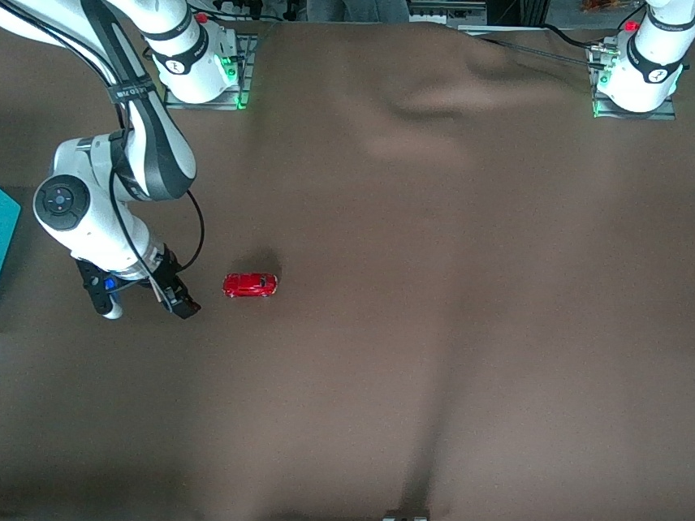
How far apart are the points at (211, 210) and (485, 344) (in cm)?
66.2
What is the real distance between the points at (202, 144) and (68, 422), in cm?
65.0
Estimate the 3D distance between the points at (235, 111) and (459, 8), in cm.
132.5
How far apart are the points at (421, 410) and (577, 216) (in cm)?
53.9
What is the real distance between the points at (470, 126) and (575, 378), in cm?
61.3
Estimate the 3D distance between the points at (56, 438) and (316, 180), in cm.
72.8
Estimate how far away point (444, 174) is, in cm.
119.4
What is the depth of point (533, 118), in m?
1.237
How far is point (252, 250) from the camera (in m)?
1.137
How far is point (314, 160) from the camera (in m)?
1.207
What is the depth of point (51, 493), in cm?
98.0
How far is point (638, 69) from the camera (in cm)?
116.3
